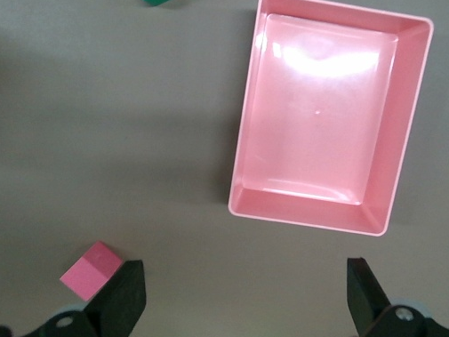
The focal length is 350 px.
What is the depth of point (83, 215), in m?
0.618
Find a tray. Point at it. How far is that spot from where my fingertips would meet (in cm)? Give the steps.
Where the fingertips would meet: at (246, 263), depth ~ 16.4 cm
Tray: at (330, 119), depth ~ 58.5 cm
Ahead = object depth - fingertip depth = 58.5 - 16.4 = 42.1 cm
Right of the fingertips ~ 11.5 cm
Down from the fingertips ~ -9.2 cm
Total distance = sqrt(ahead**2 + right**2 + down**2) = sqrt(42.1**2 + 11.5**2 + (-9.2)**2) = 44.6 cm
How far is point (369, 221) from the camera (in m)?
0.549
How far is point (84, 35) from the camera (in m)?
0.559
